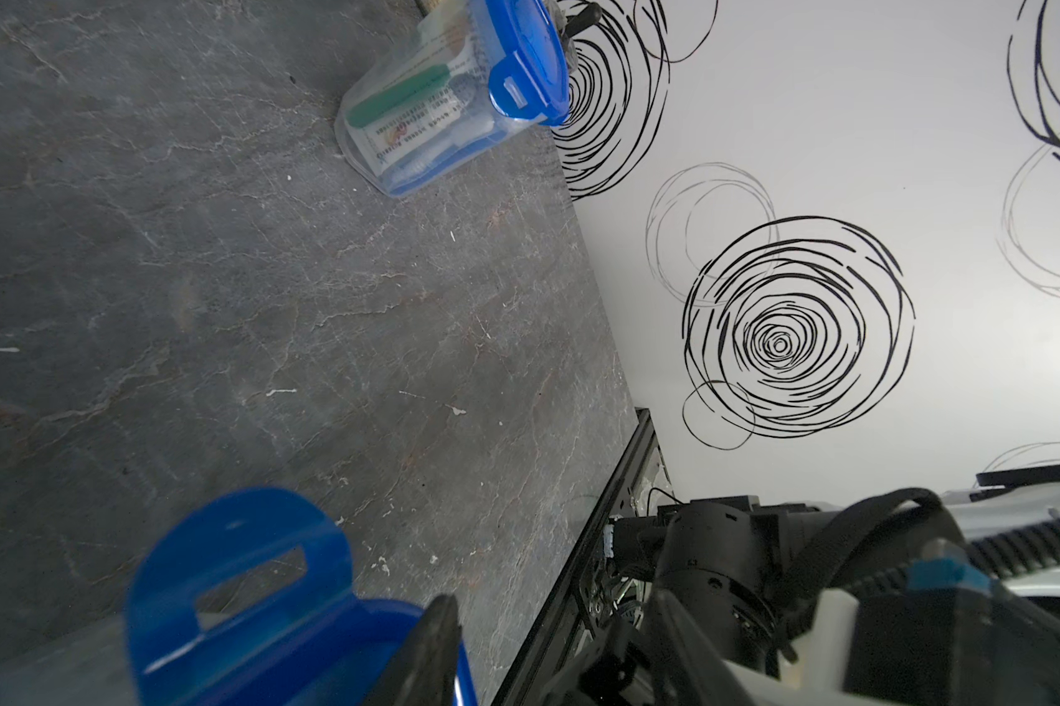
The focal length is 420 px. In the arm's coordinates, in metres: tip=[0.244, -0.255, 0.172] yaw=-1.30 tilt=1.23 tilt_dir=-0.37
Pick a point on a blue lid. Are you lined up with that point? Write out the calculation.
Blue lid: pixel (527, 79)
Going straight down, the gripper lands at: (201, 581)
Error right in the picture ≈ 0.036 m
Error up in the picture ≈ 0.236 m
Picture right, in the arm's axes = (cos(yaw), sin(yaw)) = (cos(-1.30), sin(-1.30)) = (0.267, -0.964)
Picture up, in the arm's axes = (-sin(yaw), cos(yaw)) = (0.964, 0.267)
Move = error right * picture right + error up * picture up = 0.036 * (0.267, -0.964) + 0.236 * (0.964, 0.267) = (0.237, 0.028) m
Target = tip + move = (0.244, -0.255) + (0.237, 0.028) = (0.481, -0.227) m
Distance to move = sqrt(0.237^2 + 0.028^2) = 0.239 m
Lined up (within 0.02 m)? 0.239 >= 0.02, so no
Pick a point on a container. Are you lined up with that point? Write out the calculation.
Container: pixel (469, 81)
Going straight down, the gripper lands at: (201, 581)
Error right in the picture ≈ 0.026 m
Error up in the picture ≈ 0.246 m
Picture right, in the arm's axes = (cos(yaw), sin(yaw)) = (cos(-1.30), sin(-1.30)) = (0.267, -0.964)
Picture up, in the arm's axes = (-sin(yaw), cos(yaw)) = (0.964, 0.267)
Move = error right * picture right + error up * picture up = 0.026 * (0.267, -0.964) + 0.246 * (0.964, 0.267) = (0.244, 0.041) m
Target = tip + move = (0.244, -0.255) + (0.244, 0.041) = (0.488, -0.214) m
Distance to move = sqrt(0.244^2 + 0.041^2) = 0.247 m
Lined up (within 0.02 m)? 0.247 >= 0.02, so no
